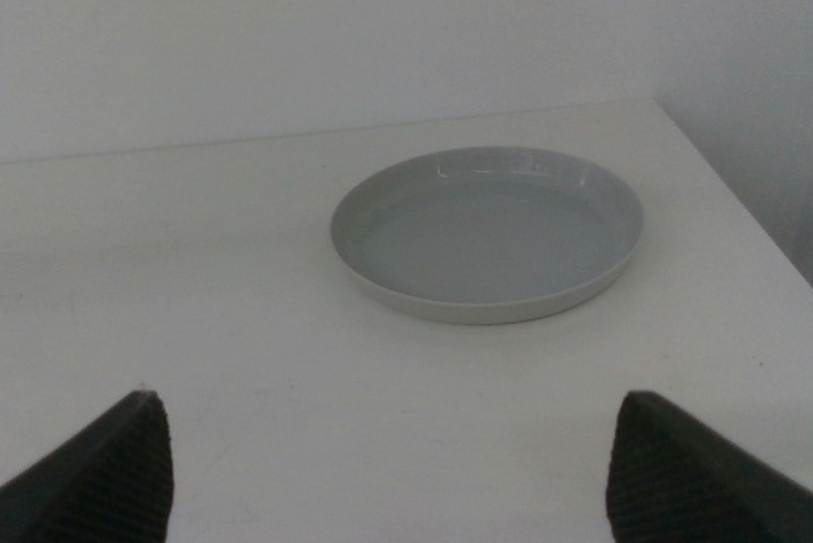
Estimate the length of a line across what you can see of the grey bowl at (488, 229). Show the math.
True span ~ 17.7 cm
Opposite edges: (330, 236), (639, 236)
Span in the image = 639 - 330 = 309 px
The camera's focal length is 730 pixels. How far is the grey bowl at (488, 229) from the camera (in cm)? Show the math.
Distance from the camera = focal length * true span / span in the image = 730 * 17.7 / 309 = 41.8 cm
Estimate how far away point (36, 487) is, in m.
0.085
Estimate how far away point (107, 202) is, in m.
0.549
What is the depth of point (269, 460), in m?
0.325
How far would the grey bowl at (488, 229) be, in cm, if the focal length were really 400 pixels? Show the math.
Distance from the camera = focal length * true span / span in the image = 400 * 17.7 / 309 = 22.9 cm
